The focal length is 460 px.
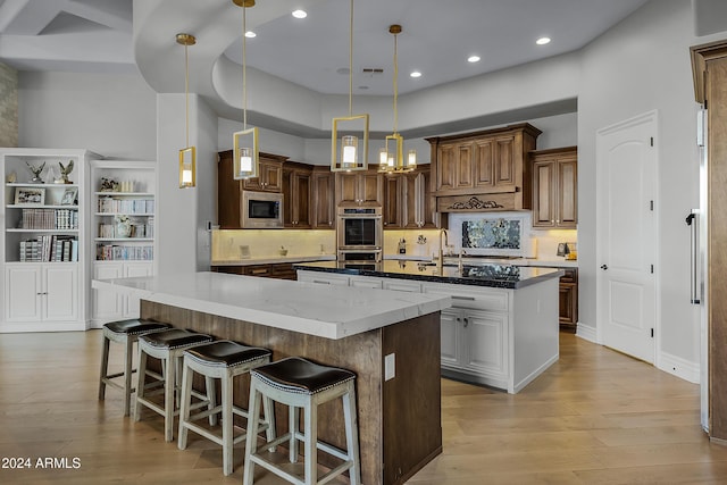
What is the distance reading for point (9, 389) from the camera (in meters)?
3.79

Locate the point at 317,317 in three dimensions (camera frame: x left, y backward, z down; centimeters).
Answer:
(21, -210, 34)

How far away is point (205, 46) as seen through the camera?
440cm

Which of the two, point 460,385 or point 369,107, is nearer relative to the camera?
point 460,385

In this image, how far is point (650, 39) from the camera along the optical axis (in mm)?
4582

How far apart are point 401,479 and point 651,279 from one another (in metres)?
3.56

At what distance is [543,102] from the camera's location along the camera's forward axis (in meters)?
6.21

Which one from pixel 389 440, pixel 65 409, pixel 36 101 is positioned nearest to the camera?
pixel 389 440

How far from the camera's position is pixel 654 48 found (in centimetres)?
452

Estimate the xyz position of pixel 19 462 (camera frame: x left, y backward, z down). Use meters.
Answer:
(1.95, -2.63, 1.25)

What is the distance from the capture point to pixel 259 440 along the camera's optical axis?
2.92 metres

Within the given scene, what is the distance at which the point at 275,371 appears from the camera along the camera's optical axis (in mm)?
2281

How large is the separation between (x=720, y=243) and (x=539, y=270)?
1.62m

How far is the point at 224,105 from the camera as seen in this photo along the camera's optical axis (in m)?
6.25

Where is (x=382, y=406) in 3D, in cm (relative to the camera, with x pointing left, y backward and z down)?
(-9, -228, 81)

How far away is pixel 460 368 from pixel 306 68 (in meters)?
4.62

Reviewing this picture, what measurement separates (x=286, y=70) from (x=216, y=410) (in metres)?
5.05

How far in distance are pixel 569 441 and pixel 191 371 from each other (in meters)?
2.35

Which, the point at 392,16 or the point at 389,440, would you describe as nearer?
the point at 389,440

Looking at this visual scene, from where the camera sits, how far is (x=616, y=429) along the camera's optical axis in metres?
3.04

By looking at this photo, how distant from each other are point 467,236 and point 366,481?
5.66m

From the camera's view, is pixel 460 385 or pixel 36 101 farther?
pixel 36 101

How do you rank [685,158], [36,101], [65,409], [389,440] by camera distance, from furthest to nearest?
1. [36,101]
2. [685,158]
3. [65,409]
4. [389,440]
